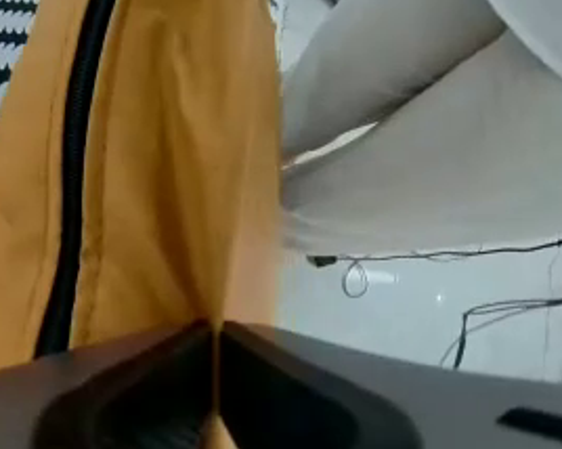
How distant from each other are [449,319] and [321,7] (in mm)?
1370

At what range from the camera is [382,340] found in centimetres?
108.4

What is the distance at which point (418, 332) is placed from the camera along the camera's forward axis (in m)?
1.166

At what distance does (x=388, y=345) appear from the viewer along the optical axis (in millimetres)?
1093

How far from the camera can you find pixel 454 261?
131.6 centimetres

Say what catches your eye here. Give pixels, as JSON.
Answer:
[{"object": "black zipper", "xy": [78, 129]}]

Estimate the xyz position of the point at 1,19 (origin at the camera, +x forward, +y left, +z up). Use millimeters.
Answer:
(291, 412, 299)

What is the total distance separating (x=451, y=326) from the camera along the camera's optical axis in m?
1.257

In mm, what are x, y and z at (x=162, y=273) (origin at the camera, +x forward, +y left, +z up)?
(118, 45, -20)

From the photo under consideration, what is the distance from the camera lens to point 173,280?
118 mm

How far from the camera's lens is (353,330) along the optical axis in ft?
3.390

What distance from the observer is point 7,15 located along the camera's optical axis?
29.5 cm
